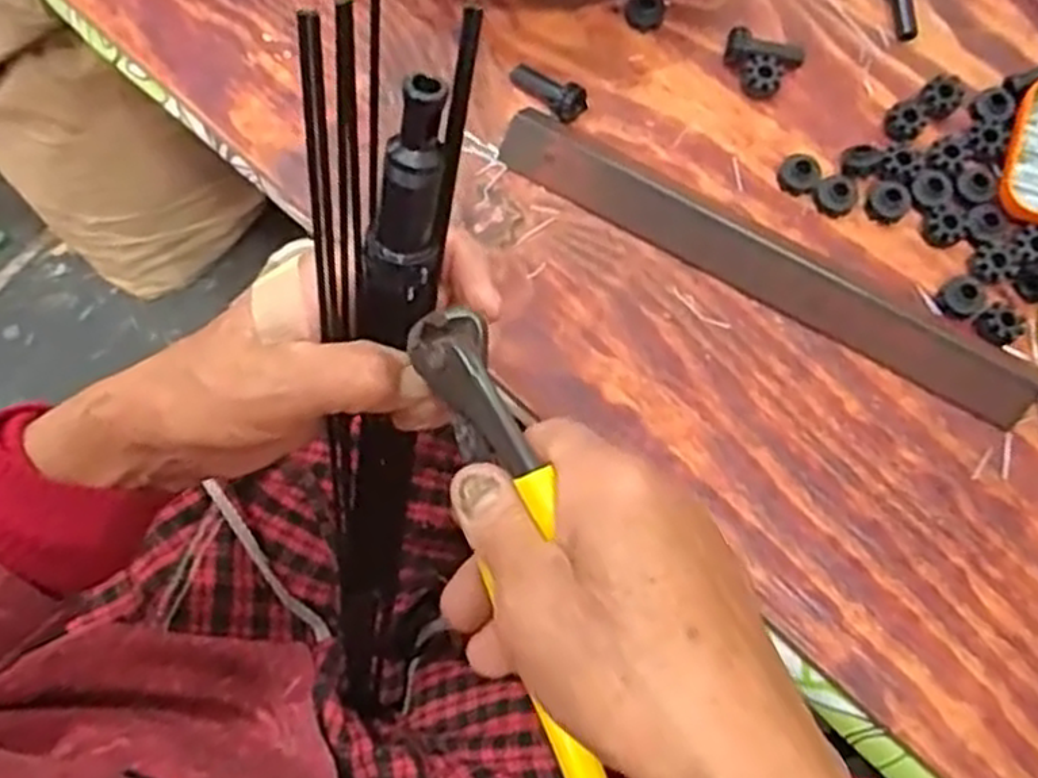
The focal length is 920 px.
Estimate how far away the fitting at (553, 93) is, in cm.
44.9
